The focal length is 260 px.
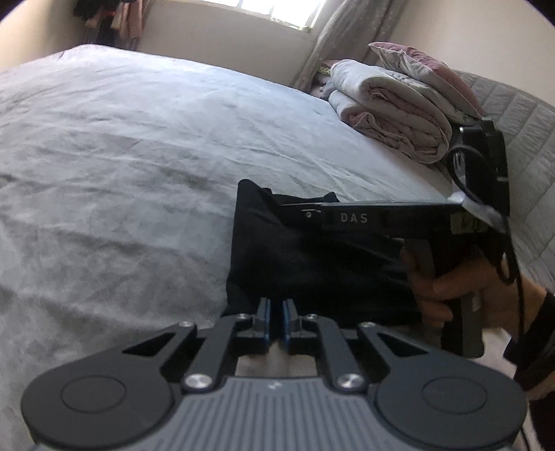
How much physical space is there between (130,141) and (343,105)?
86.9cm

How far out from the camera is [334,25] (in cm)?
149.6

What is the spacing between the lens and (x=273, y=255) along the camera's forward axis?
18.6 centimetres

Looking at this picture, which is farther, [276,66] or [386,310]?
[276,66]

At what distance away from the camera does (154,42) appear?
1.520 m

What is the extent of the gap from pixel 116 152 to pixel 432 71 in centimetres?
105.1

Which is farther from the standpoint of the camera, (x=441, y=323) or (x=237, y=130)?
(x=237, y=130)

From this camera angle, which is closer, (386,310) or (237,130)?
(386,310)

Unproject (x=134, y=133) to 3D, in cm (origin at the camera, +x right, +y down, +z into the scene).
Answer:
(-17.5, -14.0, 27.3)

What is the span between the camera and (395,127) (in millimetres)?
854

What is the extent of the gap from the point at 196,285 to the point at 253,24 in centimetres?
234.5

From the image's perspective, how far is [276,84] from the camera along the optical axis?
1087 mm

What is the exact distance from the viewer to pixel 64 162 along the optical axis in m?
0.188

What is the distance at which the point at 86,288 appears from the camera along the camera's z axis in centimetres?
12.1

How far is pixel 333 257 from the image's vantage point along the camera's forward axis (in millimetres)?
212

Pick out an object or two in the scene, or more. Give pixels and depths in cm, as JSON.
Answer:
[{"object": "grey bedspread", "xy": [138, 145], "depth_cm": 25.6}, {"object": "black garment", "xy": [298, 256], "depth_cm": 19.5}, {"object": "rolled pink-and-white quilt", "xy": [392, 111], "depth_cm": 80.6}]

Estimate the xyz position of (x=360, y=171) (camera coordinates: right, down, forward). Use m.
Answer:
(0.165, -0.140, 0.466)

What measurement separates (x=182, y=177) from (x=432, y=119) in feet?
3.372
